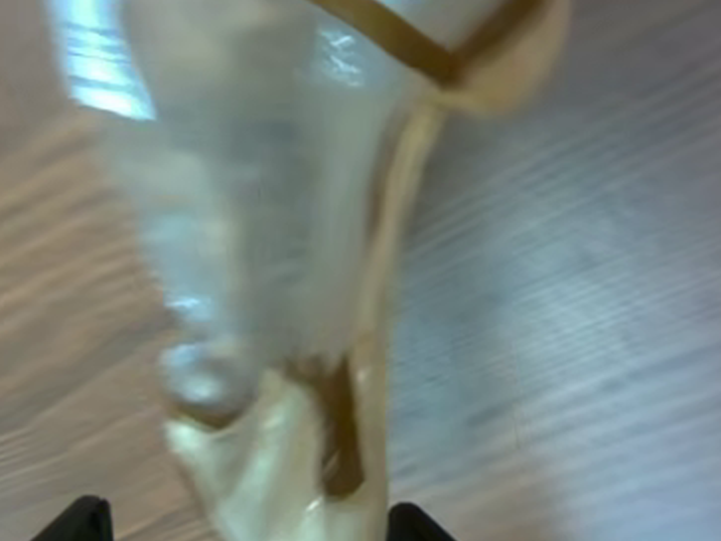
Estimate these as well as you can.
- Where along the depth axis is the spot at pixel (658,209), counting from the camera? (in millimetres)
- 196 mm.
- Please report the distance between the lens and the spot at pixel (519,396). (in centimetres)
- 23.3 cm.
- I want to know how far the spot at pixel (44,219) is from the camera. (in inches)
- 8.1 in.
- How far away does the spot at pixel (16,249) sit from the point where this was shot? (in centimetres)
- 21.1 cm.
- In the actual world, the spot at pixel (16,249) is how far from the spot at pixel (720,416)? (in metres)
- 0.246 m.
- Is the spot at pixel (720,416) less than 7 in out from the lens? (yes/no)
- No.
